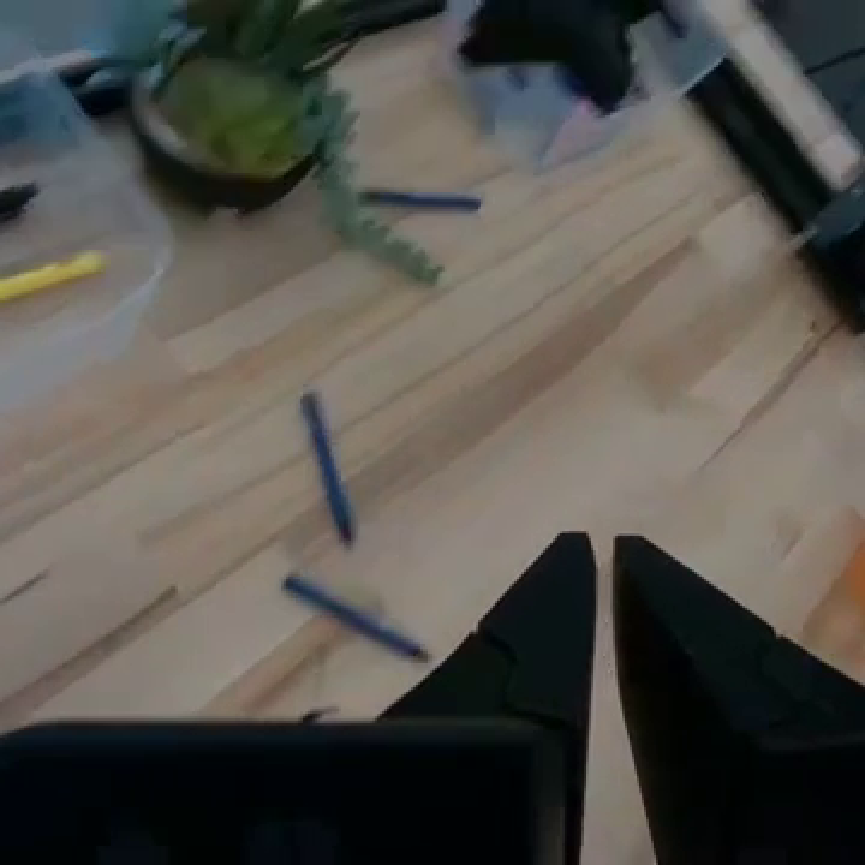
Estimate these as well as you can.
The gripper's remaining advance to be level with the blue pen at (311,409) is 31.7 cm.
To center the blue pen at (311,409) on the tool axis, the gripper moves 13.8 cm to the left and 7.7 cm down.
